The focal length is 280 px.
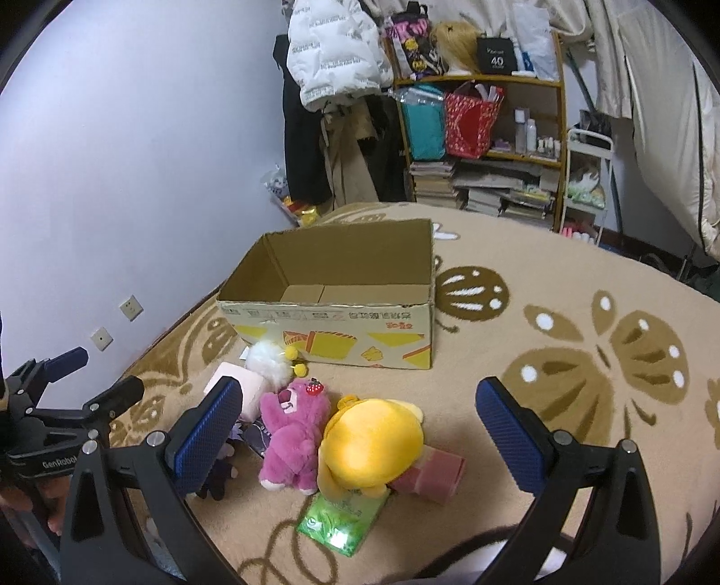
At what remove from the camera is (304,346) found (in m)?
0.316

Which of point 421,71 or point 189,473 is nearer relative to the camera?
point 189,473

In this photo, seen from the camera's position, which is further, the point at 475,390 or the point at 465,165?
the point at 465,165

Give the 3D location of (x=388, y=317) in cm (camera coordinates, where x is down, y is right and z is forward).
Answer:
(1.6, 2.5, 24.7)

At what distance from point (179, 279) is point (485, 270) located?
3.944ft

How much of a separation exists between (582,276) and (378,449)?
0.408m

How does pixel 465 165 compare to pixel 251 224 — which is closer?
pixel 465 165

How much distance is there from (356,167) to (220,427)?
1240 millimetres

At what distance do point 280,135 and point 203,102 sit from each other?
17.61 inches

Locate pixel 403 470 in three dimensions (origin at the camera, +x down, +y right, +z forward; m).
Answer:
(0.136, 0.035, 0.187)

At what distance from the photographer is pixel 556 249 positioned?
40.7 centimetres

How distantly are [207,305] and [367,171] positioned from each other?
36.98 inches

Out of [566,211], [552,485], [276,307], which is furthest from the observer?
[566,211]

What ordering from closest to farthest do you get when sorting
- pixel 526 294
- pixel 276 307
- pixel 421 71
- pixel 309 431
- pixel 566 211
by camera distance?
pixel 309 431
pixel 276 307
pixel 526 294
pixel 421 71
pixel 566 211

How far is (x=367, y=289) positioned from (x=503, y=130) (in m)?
1.063

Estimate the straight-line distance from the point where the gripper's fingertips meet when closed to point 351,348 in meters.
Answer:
0.171

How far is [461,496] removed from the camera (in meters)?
0.191

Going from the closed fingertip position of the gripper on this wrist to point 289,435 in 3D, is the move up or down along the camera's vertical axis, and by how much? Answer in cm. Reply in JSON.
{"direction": "down", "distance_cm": 8.3}

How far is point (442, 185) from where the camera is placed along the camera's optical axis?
1099 millimetres

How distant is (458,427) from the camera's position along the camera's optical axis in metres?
0.244

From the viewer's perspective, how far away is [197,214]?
1.038 metres

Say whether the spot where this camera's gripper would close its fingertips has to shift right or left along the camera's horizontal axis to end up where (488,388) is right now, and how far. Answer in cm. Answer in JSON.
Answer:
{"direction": "right", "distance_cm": 4.7}

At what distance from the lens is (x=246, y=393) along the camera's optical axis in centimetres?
26.9

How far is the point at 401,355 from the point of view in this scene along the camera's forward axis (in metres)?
0.288

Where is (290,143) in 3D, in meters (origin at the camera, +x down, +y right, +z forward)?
(-0.673, -0.302, 1.044)

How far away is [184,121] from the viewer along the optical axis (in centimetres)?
82.1

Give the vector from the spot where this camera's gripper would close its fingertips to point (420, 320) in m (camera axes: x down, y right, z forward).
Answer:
(-0.017, 0.053, 0.114)
